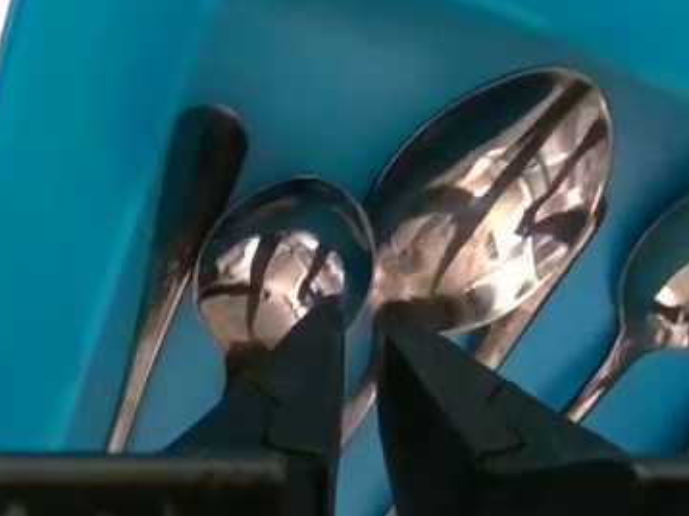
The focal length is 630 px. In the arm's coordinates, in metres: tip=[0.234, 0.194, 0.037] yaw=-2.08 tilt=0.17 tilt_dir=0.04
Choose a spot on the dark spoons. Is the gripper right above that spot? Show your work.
Dark spoons: pixel (484, 239)
Where the gripper would land: (359, 301)
Offset right in the picture: about 0.023 m
Offset up in the picture: about 0.014 m
Picture right, in the arm's axes = (cos(yaw), sin(yaw)) = (cos(-2.08), sin(-2.08)) = (-0.487, -0.873)
Picture up, in the arm's axes = (-sin(yaw), cos(yaw)) = (0.873, -0.487)
Move = offset right * picture right + offset up * picture up = 0.023 * (-0.487, -0.873) + 0.014 * (0.873, -0.487) = (0.001, -0.027) m
Target = tip + move = (0.234, 0.194) + (0.001, -0.027) = (0.235, 0.167) m
Distance to move = sqrt(0.001^2 + (-0.027)^2) = 0.027 m
Lined up (within 0.02 m)? 0.027 >= 0.02, so no
